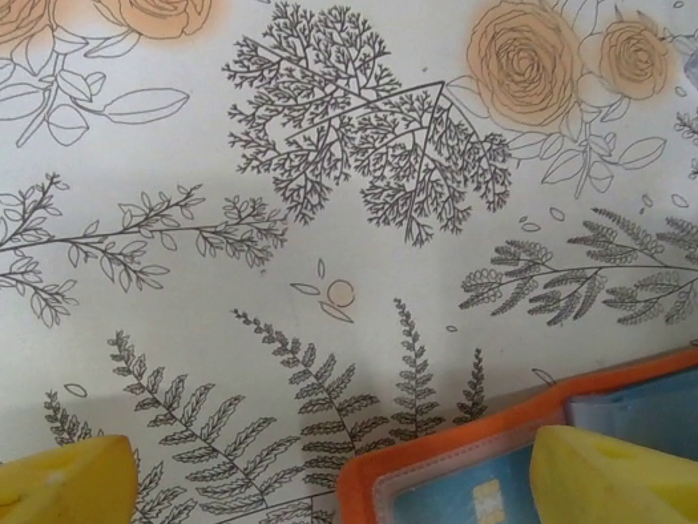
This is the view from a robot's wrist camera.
The camera's distance to the surface at column 497, row 342 comes out to 15.0 cm.
The surface at column 29, row 434 and the surface at column 376, row 150 differ in depth, and the closer of them is the surface at column 29, row 434.
The photo places the surface at column 483, row 209 at a depth of 15.2 cm.
In this image, the depth of the surface at column 109, row 278 is roughly 12.1 cm.
In this photo, of the surface at column 420, row 59 and the surface at column 92, row 51, the more distant one is the surface at column 420, row 59.
The actual distance between the surface at column 109, row 278 and the surface at column 376, row 150 is close to 7.7 cm.
